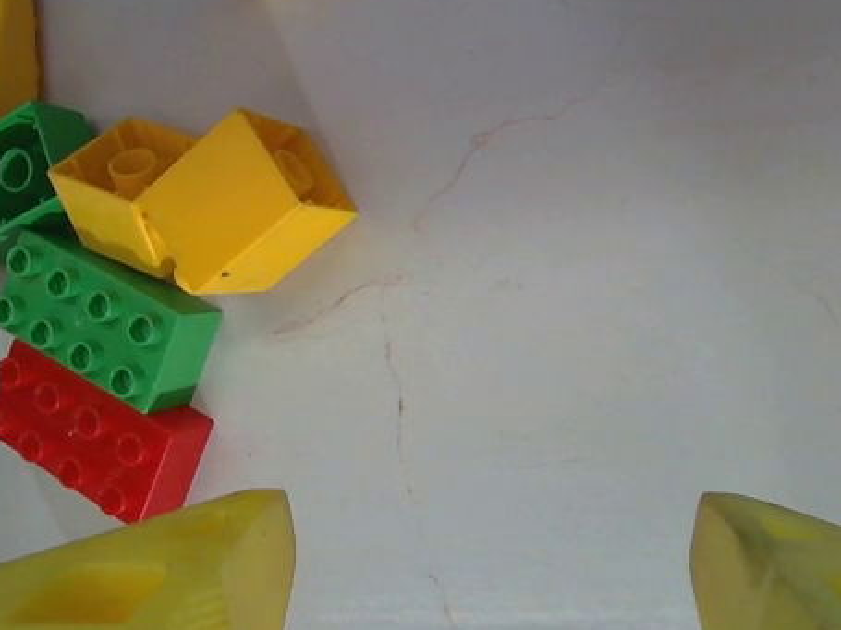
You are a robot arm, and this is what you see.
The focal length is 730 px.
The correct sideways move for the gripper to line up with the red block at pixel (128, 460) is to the left.
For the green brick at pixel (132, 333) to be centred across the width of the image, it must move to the right.
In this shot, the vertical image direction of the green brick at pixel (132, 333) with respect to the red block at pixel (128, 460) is up.
